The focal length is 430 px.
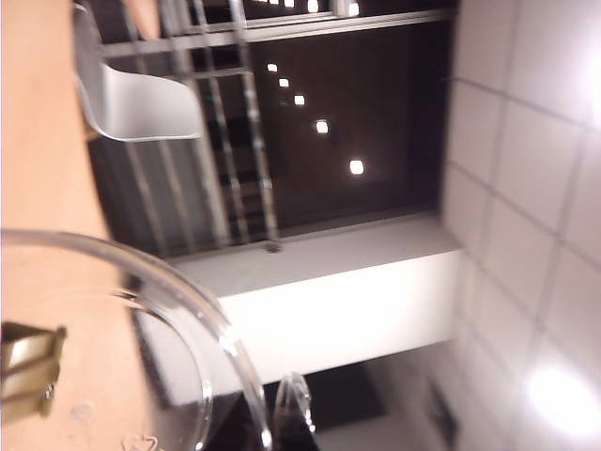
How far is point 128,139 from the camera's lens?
6.028 ft

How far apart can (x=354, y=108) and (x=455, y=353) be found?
2023mm

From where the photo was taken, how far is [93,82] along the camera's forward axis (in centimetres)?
170.4

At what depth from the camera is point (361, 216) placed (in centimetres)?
353.0

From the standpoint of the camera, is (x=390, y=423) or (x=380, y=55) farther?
(x=390, y=423)

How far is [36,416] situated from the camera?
13.4 centimetres

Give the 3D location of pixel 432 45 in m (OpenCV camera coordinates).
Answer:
(0.889, -1.255, 3.016)

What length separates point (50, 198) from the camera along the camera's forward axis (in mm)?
412

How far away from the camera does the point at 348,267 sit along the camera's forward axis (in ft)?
10.053

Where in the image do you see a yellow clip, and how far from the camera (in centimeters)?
(28,371), 13.4 centimeters

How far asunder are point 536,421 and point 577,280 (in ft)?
3.318

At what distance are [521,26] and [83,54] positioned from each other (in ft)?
6.529

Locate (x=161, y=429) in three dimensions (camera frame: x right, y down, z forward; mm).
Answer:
(-47, 66, 138)

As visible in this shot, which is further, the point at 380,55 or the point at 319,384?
the point at 319,384

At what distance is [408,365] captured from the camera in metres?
4.265

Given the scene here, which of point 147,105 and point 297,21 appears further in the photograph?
point 297,21

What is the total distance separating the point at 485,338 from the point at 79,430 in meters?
3.132

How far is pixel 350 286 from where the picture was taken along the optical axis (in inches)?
121.39
